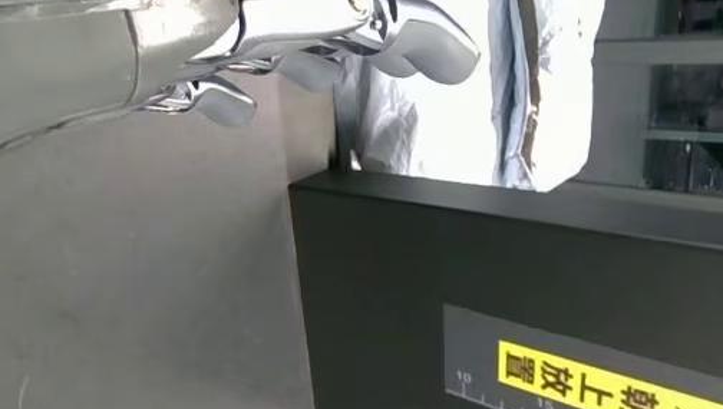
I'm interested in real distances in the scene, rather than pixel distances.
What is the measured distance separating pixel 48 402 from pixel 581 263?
0.716 ft

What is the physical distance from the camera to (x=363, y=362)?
0.336 meters

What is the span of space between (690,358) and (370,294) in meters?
0.147

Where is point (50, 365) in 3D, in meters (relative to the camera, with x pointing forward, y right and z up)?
(0.235, -0.123, -0.064)

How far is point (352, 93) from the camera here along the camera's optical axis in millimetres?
362

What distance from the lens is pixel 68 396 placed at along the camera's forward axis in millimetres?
242

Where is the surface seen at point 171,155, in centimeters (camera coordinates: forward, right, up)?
(27.6, -8.7, 2.2)

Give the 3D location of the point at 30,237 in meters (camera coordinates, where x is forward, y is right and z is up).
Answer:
(0.224, -0.125, -0.012)

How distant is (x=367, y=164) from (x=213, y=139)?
3.94 inches

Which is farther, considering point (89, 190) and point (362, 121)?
point (362, 121)

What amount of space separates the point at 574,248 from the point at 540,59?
216 millimetres

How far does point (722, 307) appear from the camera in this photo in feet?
0.716

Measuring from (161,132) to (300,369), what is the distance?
167 mm

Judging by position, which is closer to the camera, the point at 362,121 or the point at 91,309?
the point at 91,309

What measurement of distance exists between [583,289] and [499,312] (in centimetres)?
4.0

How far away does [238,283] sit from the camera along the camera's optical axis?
1.038 feet

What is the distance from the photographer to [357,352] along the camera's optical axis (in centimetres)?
33.7

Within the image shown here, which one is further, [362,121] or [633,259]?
[362,121]

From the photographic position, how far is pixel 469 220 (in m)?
0.271

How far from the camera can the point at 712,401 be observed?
0.229 meters

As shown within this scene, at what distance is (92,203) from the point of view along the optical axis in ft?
0.803
